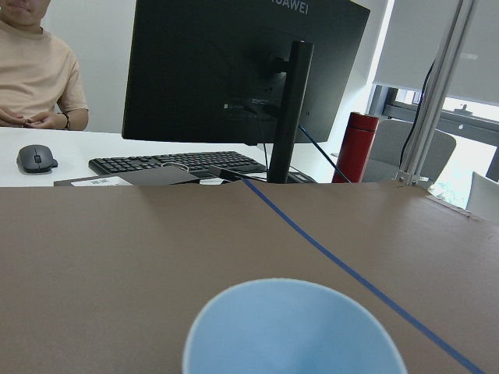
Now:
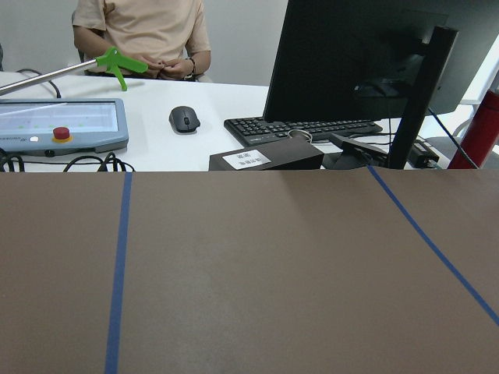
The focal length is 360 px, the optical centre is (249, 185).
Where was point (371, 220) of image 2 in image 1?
[246, 225]
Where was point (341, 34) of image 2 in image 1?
[200, 44]
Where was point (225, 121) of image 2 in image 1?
[90, 161]
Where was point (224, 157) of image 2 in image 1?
[73, 183]
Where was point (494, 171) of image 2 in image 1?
[370, 184]
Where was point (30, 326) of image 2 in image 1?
out of view
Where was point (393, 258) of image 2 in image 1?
[271, 259]
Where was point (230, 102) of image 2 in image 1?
[100, 146]
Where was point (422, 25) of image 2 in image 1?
[281, 44]
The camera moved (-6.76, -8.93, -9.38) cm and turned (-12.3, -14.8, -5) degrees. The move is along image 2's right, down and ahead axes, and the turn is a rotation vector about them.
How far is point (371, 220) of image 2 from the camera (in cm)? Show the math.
In image 1: (246, 225)
Lens distortion: small
Without the rotation = (246, 225) rotated by (12.3, 14.8, 5) degrees = (341, 151)
Shift in y = 151 - 220 = -69 px
Pixels from centre = 151 - 185 = -34 px
Depth = (focal length × move down - pixels from centre × move ahead) / shift = (360 × (-8.93) - (-34) × (-9.38)) / (-69) = (-3214.8 - 318.92) / (-69) = -3533.72 / (-69) = 51.2 cm
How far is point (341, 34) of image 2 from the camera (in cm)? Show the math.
In image 1: (200, 44)
Lens distortion: small
Without the rotation = (200, 44) rotated by (12.3, 14.8, 5) degrees = (311, -56)
Shift in y = -56 - 34 = -90 px
Pixels from centre = -56 - 185 = -241 px
Depth = (focal length × move down - pixels from centre × move ahead) / shift = (360 × (-8.93) - (-241) × (-9.38)) / (-90) = (-3214.8 - 2260.58) / (-90) = -5475.38 / (-90) = 60.8 cm
